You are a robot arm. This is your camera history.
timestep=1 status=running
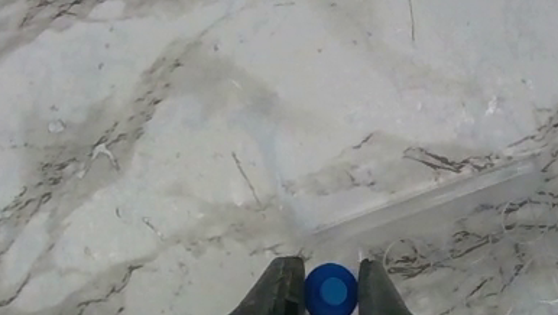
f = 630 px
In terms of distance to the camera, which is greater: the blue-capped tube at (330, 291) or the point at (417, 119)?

point at (417, 119)

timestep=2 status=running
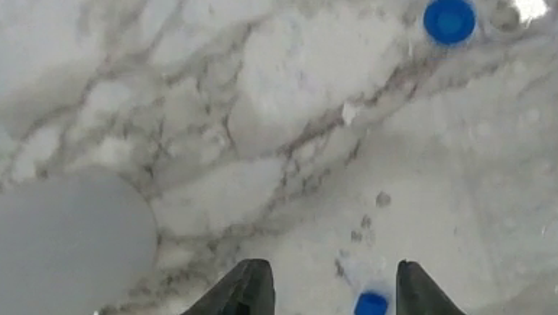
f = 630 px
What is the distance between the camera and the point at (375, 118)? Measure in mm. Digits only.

245

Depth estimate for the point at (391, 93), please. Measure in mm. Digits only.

242

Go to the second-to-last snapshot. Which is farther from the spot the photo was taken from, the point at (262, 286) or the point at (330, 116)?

point at (330, 116)

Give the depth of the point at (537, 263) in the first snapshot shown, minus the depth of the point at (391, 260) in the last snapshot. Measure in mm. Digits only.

-40

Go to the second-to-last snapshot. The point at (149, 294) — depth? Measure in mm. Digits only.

232

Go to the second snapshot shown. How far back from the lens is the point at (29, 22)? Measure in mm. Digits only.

287

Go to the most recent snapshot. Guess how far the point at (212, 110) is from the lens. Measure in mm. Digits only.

267

